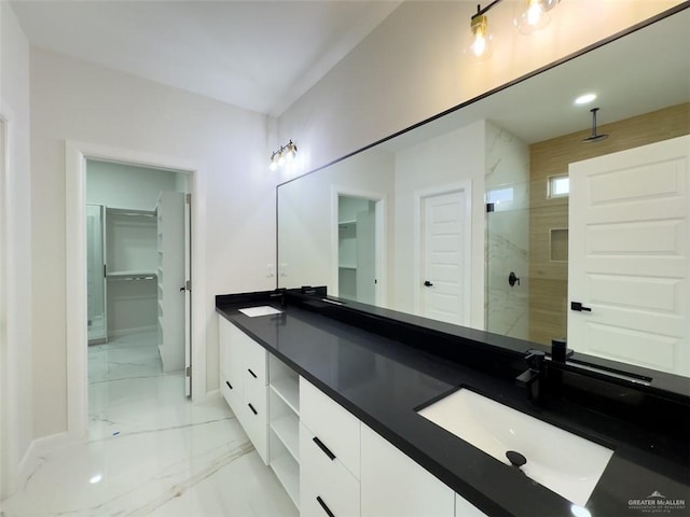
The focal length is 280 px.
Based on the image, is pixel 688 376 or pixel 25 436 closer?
pixel 688 376

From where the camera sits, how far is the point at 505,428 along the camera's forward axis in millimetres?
891

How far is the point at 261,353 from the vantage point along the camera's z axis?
5.34 feet

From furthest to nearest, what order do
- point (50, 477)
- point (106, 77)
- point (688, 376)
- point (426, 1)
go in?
point (106, 77)
point (50, 477)
point (426, 1)
point (688, 376)

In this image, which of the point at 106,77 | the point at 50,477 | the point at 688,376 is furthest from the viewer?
the point at 106,77

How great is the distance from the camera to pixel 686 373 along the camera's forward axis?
2.58 feet

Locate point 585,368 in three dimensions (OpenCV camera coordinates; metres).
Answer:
(0.76, 0.35, 0.90)

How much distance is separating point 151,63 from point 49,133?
2.69 ft

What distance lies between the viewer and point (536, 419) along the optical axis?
0.83 m

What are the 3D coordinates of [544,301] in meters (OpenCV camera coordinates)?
(0.75, 0.16, 1.06)

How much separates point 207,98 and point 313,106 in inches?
38.1

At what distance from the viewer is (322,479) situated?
1092 mm

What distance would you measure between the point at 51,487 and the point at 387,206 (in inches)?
98.4

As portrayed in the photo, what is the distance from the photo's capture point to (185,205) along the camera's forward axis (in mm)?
2545

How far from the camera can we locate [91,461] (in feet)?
5.92

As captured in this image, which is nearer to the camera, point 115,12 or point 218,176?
point 115,12

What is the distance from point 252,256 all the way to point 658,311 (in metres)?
2.61

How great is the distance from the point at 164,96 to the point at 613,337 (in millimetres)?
3109

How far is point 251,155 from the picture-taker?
8.87 feet

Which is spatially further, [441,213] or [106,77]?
[106,77]

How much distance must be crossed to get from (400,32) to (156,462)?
2.91m

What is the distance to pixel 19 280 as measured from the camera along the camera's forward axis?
5.46 ft

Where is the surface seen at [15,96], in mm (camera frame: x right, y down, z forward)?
(-1886, -929, 1626)
